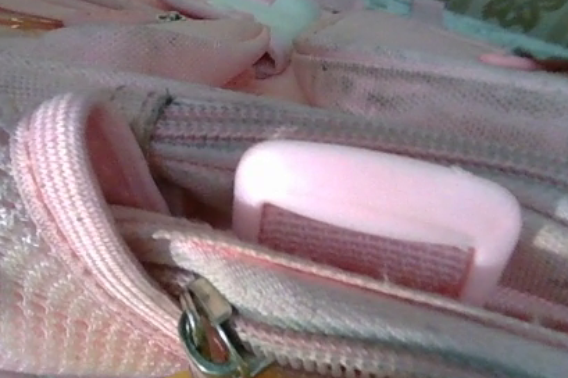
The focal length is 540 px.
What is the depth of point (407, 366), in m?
0.071
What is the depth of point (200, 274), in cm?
7.8
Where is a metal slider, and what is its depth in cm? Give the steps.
Position in the image: (209, 313)
Edges: (183, 293), (240, 377)
Size in pixels = sqrt((240 - 183)^2 + (377 - 293)^2) = 102 px
Real size ≈ 1.4 cm
Distance from the camera = focal length * real size / size in pixels = 540 * 1.4 / 102 = 7.4 cm
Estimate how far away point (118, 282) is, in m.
0.076
